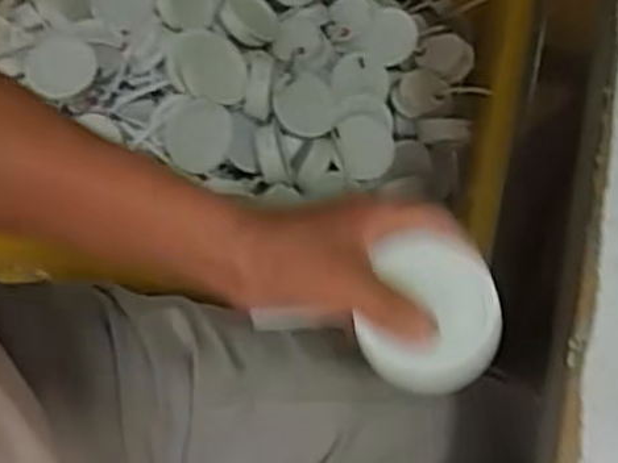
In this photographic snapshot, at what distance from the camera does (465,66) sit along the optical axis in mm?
1012

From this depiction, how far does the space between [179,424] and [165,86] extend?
0.441 m

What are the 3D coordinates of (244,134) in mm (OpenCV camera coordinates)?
(-66, -100, 882)

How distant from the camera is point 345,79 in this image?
1.005 metres

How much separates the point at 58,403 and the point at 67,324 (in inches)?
1.94

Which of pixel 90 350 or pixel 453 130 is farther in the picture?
pixel 453 130

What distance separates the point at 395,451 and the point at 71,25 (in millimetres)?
614

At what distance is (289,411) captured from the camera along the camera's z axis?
1.755 ft

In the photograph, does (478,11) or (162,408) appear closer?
(162,408)

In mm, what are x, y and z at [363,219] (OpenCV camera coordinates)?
(28, -6, 433)

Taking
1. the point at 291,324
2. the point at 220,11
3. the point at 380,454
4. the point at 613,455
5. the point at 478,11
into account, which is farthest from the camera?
the point at 478,11

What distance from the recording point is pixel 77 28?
3.028ft

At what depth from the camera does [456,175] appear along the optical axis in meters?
1.021

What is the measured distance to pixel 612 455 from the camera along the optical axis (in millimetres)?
397

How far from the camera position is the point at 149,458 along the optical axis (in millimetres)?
524

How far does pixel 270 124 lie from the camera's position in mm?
884

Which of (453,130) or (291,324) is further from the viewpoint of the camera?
(453,130)

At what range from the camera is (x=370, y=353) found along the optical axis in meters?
0.420

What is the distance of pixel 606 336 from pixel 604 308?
1.4 cm

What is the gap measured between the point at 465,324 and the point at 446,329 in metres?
0.010

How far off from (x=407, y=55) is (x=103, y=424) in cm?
63.3

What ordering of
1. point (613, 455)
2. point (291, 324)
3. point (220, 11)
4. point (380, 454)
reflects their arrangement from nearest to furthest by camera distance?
point (613, 455), point (291, 324), point (380, 454), point (220, 11)

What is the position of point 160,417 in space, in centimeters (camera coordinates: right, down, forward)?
(-9.0, 11.3, 52.3)
